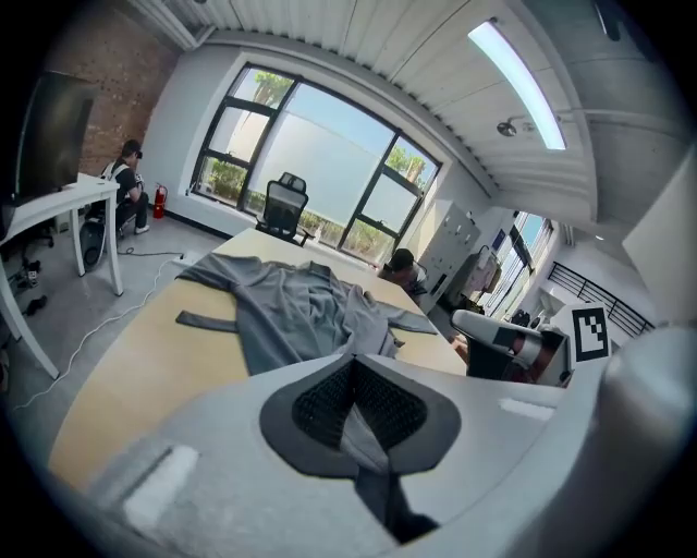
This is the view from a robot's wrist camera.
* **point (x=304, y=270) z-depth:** 59.6 cm
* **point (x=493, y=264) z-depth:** 272.5 cm
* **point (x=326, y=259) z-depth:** 87.1 cm
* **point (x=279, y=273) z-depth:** 49.7 cm
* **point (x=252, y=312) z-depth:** 30.6 cm
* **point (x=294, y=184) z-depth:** 172.1 cm
